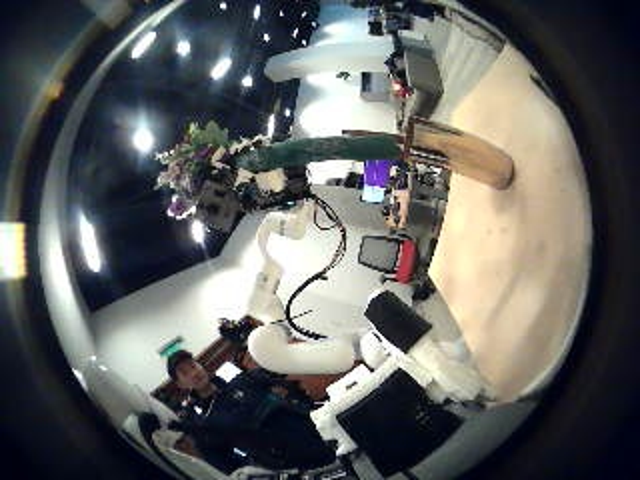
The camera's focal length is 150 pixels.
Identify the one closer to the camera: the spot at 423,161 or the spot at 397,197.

The spot at 423,161.

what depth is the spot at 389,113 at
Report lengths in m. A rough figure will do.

3.1 m, roughly.

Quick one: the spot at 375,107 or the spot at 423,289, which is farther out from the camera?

The spot at 375,107 is the more distant one.

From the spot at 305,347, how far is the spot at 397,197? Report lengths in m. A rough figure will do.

Roughly 1.7 m in a straight line.

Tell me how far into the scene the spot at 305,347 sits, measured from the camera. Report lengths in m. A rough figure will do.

The spot at 305,347 sits about 0.3 m away.

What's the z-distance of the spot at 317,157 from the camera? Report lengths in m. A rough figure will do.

The depth is 0.2 m.

